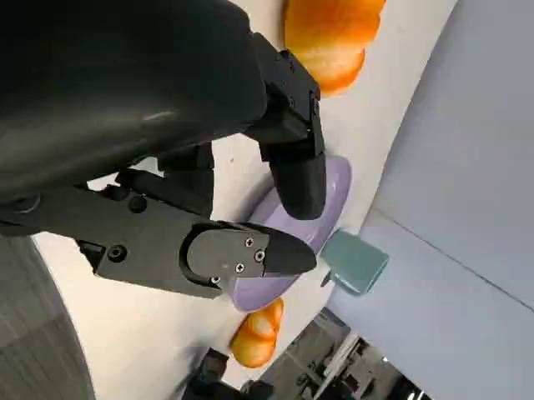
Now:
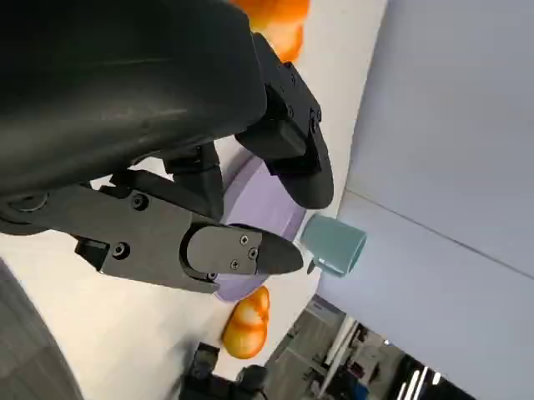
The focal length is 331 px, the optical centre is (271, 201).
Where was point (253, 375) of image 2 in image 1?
[260, 391]
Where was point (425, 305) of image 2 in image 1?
[439, 336]
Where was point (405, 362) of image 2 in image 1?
[401, 384]
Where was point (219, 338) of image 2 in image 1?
[228, 345]
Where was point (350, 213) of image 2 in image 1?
[374, 232]
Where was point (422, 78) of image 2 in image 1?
[471, 106]
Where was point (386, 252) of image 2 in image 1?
[405, 277]
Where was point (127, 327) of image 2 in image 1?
[145, 328]
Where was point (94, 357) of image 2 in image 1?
[110, 355]
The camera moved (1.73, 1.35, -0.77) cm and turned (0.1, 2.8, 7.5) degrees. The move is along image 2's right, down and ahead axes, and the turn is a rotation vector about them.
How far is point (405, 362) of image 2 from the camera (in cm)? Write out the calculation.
In image 1: (401, 384)
Lens distortion: small
Without the rotation = (401, 384) rotated by (-0.1, -2.8, -7.5) degrees = (405, 364)
Parallax in y = 364 − 362 = 2 px, too small to triangulate
Depth by eye ≈ 508.3 cm
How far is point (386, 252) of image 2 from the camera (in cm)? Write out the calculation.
In image 1: (405, 277)
Lens distortion: small
Without the rotation = (405, 277) rotated by (-0.1, -2.8, -7.5) degrees = (395, 259)
Parallax in x = 395 − 386 = 9 px, too small to triangulate
Depth by eye ≈ 67.1 cm
